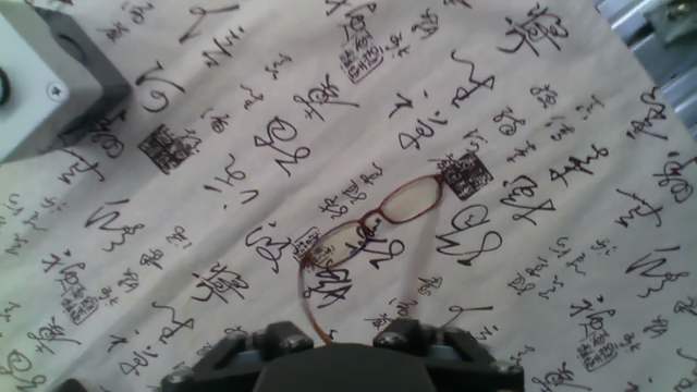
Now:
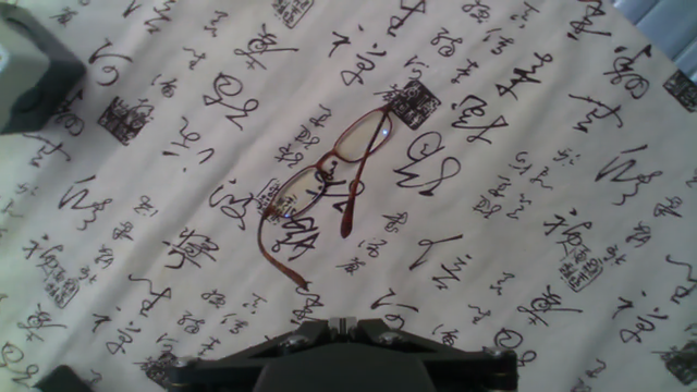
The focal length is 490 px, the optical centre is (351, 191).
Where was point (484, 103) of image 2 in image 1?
[534, 185]
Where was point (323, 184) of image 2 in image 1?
[364, 240]
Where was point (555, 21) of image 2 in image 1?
[618, 118]
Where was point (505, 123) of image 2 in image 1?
[553, 207]
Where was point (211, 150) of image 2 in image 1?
[256, 192]
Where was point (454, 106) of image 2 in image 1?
[506, 183]
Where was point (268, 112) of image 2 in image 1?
[319, 162]
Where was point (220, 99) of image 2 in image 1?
[271, 142]
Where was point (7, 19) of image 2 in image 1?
[57, 35]
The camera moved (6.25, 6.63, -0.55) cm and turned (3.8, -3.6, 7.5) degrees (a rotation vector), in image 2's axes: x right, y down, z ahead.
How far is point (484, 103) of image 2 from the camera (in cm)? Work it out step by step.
In image 1: (534, 185)
Lens distortion: small
With the camera's turn undone = (534, 185) rotated by (-3.8, 3.6, -7.5) degrees = (570, 191)
Shift in y = 191 - 103 = 88 px
Pixels from centre = 191 - 191 = 0 px
Depth = (focal length * move down - pixels from centre * move ahead) / shift = (490 * 6.63 - 0 * (-0.55)) / 88 = (3248.7 - 0) / 88 = 3248.7 / 88 = 36.9 cm
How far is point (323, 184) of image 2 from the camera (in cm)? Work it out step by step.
In image 1: (364, 240)
Lens distortion: small
With the camera's turn undone = (364, 240) rotated by (-3.8, 3.6, -7.5) degrees = (404, 269)
Shift in y = 269 - 184 = 85 px
Pixels from centre = 269 - 191 = 78 px
Depth = (focal length * move down - pixels from centre * move ahead) / shift = (490 * 6.63 - 78 * (-0.55)) / 85 = (3248.7 - (-42.9)) / 85 = 3291.6 / 85 = 38.7 cm
